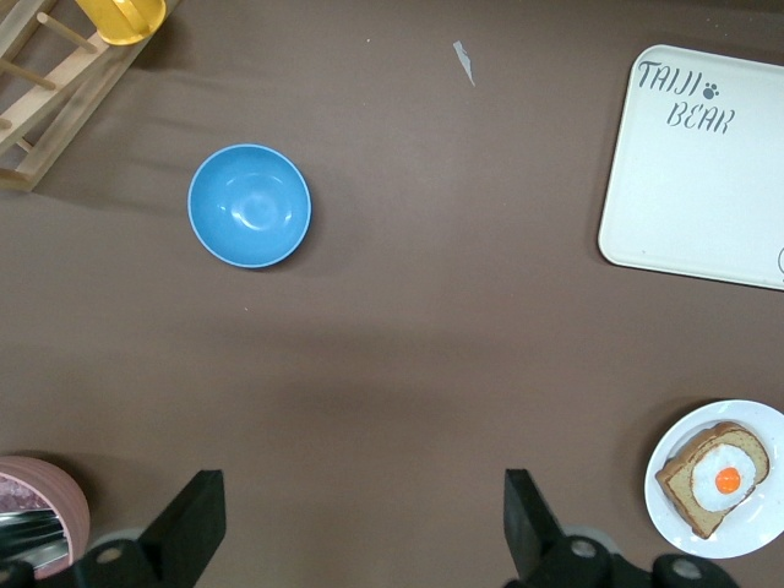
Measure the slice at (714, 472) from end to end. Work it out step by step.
Real span ≈ 14.1 cm
Opposite edges: (677, 510), (752, 435)
Apparent span = sqrt((752 - 677)^2 + (510 - 435)^2) = 106 px
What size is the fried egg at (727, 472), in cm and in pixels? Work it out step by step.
Real span ≈ 8.9 cm
Opposite edges: (698, 502), (746, 454)
Apparent span = sqrt((746 - 698)^2 + (502 - 454)^2) = 68 px
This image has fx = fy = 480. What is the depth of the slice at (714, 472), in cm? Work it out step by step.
Depth = focal length * real span / apparent span = 480 * 14.1 / 106 = 63.8 cm
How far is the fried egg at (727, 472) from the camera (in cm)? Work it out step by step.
Depth = focal length * real span / apparent span = 480 * 8.9 / 68 = 62.8 cm
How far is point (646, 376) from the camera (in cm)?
62.8
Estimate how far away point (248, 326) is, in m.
0.594
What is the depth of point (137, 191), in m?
0.565
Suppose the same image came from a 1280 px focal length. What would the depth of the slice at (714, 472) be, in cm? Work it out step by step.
Depth = focal length * real span / apparent span = 1280 * 14.1 / 106 = 170.3 cm
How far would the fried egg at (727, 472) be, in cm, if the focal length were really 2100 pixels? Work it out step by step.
Depth = focal length * real span / apparent span = 2100 * 8.9 / 68 = 274.9 cm
